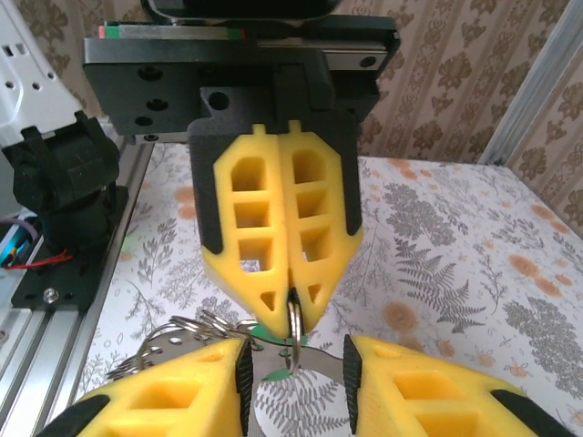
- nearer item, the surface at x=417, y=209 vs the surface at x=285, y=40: the surface at x=285, y=40
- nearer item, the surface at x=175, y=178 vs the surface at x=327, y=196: the surface at x=327, y=196
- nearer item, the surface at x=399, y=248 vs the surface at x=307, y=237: the surface at x=307, y=237
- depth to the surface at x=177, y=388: 2.9 inches
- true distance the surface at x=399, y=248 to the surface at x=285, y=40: 16.5 inches
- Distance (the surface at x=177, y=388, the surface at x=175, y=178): 19.8 inches
